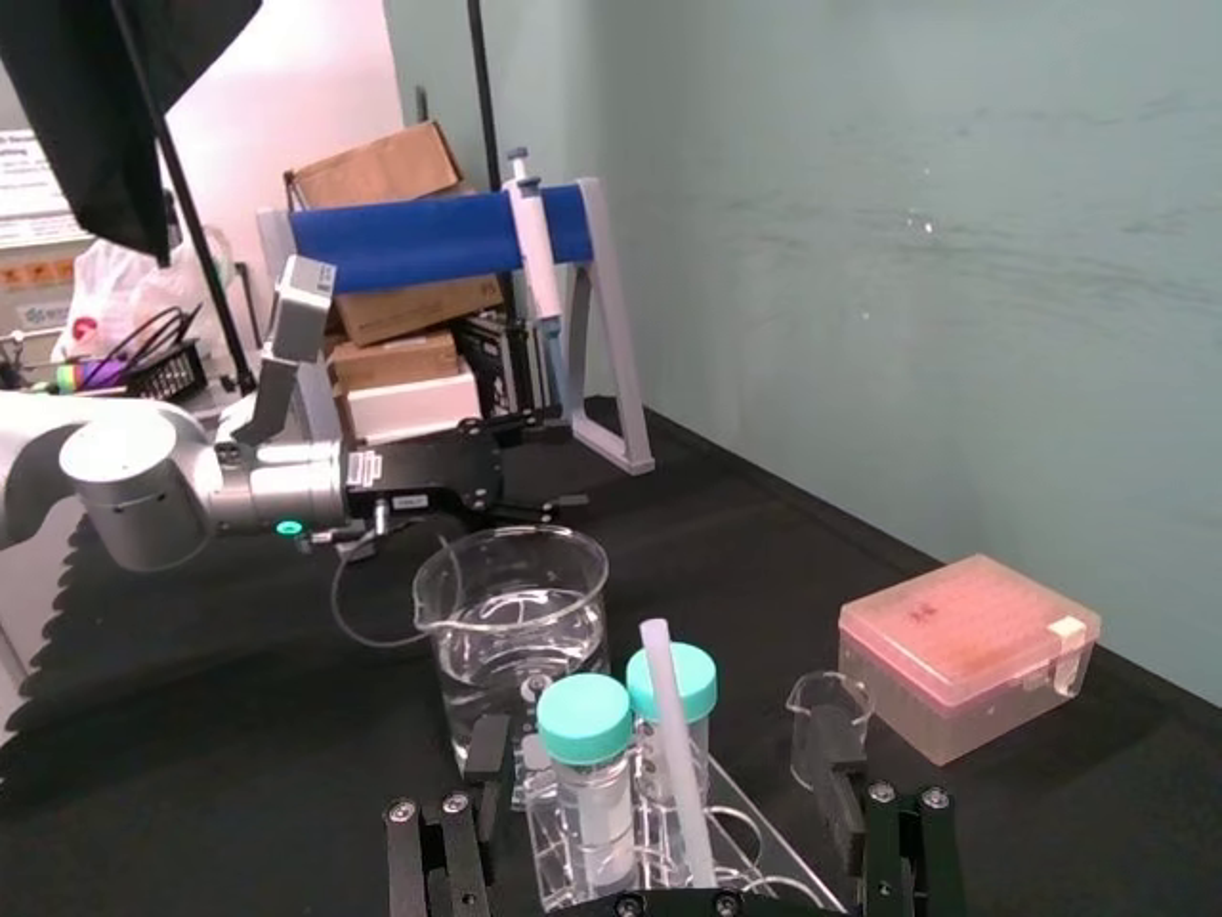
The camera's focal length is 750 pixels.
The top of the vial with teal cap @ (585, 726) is 0.13 metres above the tabletop.
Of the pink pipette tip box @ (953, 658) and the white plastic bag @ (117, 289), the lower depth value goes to the pink pipette tip box.
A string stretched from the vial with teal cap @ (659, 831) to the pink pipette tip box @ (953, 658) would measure 0.19 metres.
